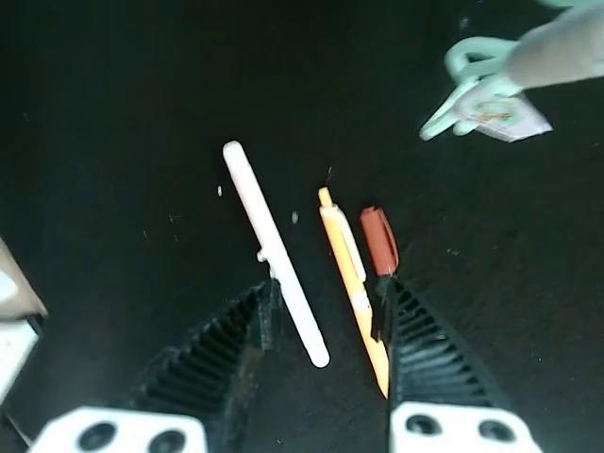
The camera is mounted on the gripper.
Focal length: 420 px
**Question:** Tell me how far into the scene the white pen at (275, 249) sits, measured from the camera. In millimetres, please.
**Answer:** 258 millimetres.

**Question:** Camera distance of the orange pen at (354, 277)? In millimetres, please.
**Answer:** 264 millimetres.

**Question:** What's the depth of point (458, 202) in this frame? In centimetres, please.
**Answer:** 27.1 centimetres.

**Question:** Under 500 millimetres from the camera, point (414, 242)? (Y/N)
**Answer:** Y.

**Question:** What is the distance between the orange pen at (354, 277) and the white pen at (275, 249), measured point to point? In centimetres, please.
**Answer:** 5.2 centimetres.

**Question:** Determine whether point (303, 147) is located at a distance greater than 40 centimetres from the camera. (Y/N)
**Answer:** N.

